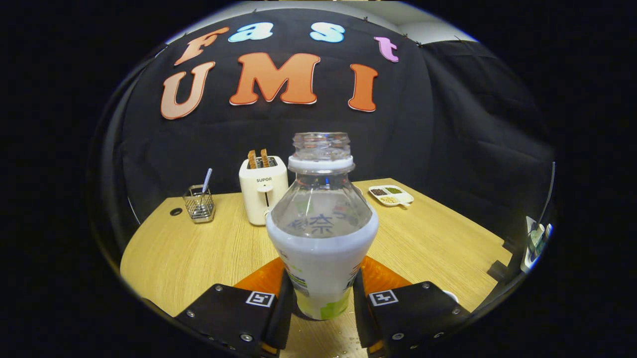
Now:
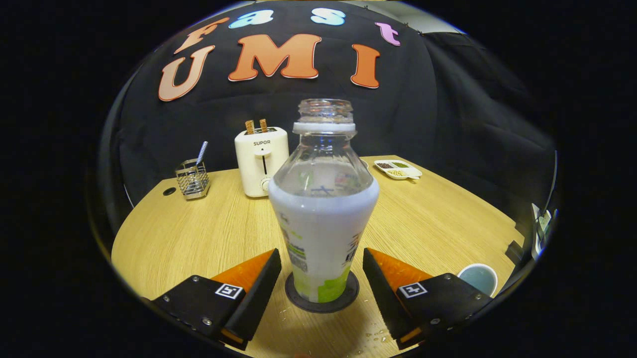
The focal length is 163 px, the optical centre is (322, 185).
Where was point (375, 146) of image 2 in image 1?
[370, 170]
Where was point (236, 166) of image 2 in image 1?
[239, 193]
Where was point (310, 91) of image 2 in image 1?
[308, 117]
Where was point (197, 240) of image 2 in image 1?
[208, 262]
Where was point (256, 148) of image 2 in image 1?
[258, 185]
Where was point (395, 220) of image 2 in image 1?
[382, 247]
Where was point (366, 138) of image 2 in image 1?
[362, 164]
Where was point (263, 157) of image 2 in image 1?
[265, 193]
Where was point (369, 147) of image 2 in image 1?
[364, 171]
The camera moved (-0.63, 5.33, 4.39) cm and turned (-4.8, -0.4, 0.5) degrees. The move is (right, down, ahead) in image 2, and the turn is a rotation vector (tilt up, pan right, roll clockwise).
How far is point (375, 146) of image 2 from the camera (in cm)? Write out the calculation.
Match in image 1: (370, 170)
Lens distortion: too large to triangulate
Depth ≈ 72.9 cm
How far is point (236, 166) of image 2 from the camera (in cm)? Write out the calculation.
Match in image 1: (239, 193)
Lens distortion: too large to triangulate
Depth ≈ 55.8 cm
